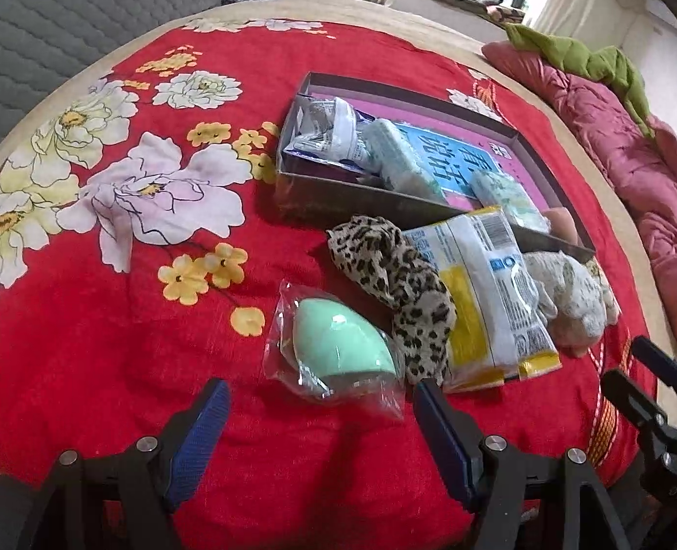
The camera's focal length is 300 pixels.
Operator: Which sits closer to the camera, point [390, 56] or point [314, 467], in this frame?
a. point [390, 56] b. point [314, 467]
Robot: b
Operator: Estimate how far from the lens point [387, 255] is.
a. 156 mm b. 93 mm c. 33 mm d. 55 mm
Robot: a
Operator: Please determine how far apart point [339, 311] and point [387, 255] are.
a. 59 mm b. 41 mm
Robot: b
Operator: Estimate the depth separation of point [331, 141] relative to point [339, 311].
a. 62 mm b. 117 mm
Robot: a
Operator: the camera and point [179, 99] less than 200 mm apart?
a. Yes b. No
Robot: b
